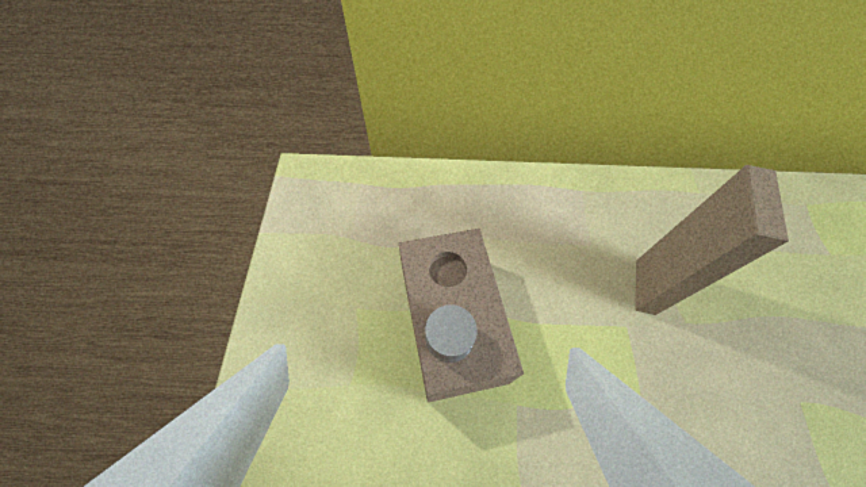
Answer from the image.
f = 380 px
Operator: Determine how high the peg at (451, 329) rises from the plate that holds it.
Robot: 0.02 m.
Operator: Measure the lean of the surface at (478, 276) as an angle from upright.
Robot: 90 degrees.
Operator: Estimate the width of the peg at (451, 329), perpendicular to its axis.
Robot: 0.03 m.
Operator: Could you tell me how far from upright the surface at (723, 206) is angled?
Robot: 0 degrees.
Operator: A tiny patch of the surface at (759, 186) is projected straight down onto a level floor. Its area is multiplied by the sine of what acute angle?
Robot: 90 degrees.
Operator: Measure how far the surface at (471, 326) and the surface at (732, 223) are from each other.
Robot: 0.15 m.
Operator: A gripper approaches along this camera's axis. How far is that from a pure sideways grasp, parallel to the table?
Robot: 63 degrees.
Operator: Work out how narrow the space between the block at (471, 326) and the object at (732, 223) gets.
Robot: 0.11 m.
